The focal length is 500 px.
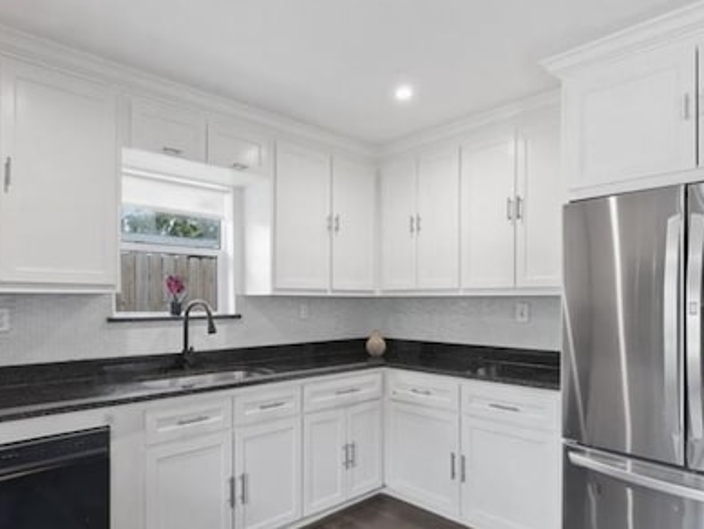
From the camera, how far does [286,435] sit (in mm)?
2764

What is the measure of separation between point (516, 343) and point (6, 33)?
3224mm

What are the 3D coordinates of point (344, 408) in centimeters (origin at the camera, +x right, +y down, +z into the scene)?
(-6, 91, 312)

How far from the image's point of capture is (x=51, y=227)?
217 cm

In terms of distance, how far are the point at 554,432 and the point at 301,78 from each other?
223 centimetres

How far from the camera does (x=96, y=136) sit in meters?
2.35

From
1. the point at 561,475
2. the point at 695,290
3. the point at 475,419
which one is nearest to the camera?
the point at 695,290

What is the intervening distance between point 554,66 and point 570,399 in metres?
1.53

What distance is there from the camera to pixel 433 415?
3138 mm

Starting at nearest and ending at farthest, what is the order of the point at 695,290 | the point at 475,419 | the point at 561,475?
1. the point at 695,290
2. the point at 561,475
3. the point at 475,419

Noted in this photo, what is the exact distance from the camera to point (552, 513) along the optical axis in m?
2.62

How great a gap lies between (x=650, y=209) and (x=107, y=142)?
2413 millimetres

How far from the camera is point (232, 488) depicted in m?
2.47

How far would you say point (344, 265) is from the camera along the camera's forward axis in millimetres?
3592

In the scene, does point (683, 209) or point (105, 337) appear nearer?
point (683, 209)

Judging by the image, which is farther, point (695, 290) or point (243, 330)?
point (243, 330)

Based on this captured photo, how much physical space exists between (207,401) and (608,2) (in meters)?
2.40

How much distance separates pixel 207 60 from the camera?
7.98 feet

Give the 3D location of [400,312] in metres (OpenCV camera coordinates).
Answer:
(0.37, 0.40, 4.11)

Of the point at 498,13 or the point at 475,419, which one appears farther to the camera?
the point at 475,419

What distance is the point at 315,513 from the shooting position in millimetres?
2913

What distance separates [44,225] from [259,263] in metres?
1.37

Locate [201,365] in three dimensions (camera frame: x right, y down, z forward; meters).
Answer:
(-0.95, 0.63, 3.04)
